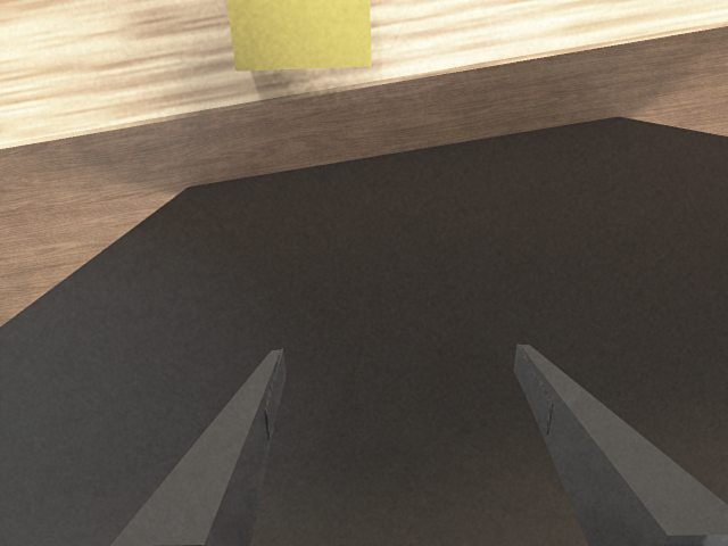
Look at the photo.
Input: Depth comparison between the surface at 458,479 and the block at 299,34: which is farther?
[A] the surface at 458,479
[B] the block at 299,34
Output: A
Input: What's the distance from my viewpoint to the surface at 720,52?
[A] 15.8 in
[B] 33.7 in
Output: B
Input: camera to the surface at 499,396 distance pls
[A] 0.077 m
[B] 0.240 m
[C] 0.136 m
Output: B
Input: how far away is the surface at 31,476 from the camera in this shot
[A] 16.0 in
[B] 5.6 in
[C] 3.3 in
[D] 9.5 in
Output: D
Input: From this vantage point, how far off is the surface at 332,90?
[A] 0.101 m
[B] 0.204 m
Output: B
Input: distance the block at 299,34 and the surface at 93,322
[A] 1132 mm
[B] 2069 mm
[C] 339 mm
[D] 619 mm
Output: C
